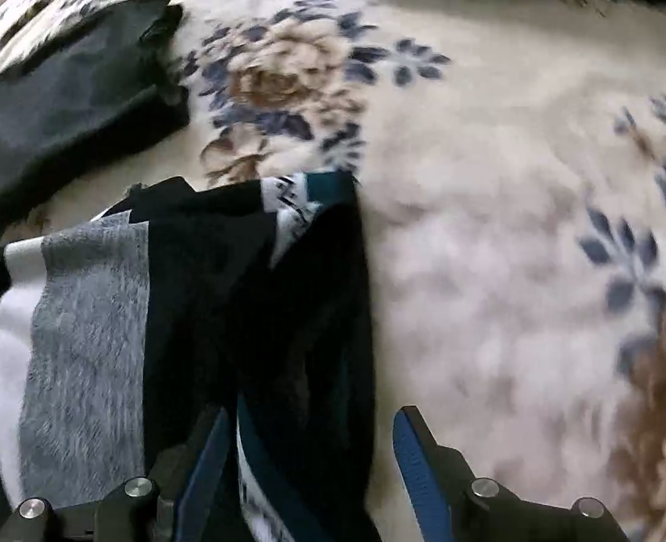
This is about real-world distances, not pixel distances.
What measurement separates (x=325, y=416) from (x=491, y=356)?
0.090m

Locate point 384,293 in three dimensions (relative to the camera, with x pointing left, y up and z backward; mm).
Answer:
(-27, -12, -202)

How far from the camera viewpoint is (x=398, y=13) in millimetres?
273

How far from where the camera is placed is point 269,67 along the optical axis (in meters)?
0.273

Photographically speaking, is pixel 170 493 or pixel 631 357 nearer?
pixel 170 493

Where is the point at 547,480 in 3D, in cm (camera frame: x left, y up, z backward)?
(-11.6, -10.5, -15.3)

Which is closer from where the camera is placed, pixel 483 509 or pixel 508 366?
pixel 483 509

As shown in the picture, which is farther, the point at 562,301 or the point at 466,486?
the point at 562,301

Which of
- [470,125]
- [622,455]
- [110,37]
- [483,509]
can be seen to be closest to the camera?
[483,509]

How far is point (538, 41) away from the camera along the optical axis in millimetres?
247

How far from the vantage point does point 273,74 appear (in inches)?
10.60

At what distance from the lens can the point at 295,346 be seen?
0.183m

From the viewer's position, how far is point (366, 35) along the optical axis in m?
0.267

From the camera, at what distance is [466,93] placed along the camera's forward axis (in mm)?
235

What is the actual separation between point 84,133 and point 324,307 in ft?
0.769

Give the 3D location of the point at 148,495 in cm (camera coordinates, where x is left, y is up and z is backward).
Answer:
(3.9, -4.7, -6.3)

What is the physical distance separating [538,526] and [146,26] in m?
0.425

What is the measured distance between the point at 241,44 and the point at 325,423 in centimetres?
31.1

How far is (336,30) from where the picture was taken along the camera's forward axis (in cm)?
27.4

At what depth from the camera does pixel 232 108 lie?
26.5cm

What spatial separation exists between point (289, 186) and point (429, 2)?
23.6 centimetres

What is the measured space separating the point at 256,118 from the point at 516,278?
0.669ft

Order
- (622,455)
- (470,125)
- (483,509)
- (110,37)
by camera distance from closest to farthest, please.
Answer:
(483,509)
(622,455)
(470,125)
(110,37)
